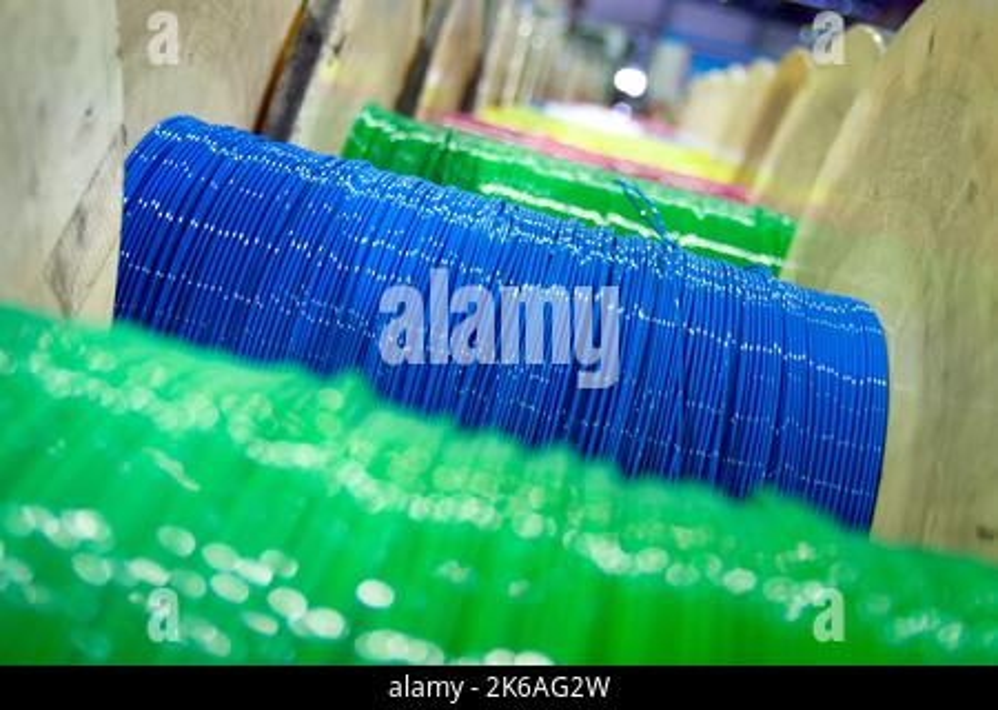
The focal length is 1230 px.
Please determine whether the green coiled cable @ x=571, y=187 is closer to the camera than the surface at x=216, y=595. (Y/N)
N
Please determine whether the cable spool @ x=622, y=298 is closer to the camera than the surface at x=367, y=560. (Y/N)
N
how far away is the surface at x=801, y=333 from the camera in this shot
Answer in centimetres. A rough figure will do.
Around 81 centimetres
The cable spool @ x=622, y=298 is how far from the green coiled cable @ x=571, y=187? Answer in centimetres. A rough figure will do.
Around 39 centimetres
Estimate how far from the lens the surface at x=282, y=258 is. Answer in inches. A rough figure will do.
Around 32 inches
